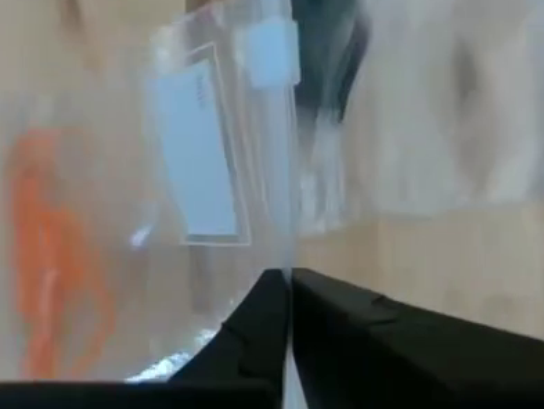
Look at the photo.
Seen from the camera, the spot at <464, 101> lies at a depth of 8.9 inches.
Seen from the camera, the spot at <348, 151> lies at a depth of 8.4 inches.
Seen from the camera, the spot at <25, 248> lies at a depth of 7.3 inches.
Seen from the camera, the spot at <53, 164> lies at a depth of 7.4 inches.
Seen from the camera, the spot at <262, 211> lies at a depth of 8.1 inches.
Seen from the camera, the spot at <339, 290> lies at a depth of 3.5 inches.
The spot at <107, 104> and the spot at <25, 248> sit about 2.8 inches from each other.
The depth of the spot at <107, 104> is 7.6 inches.
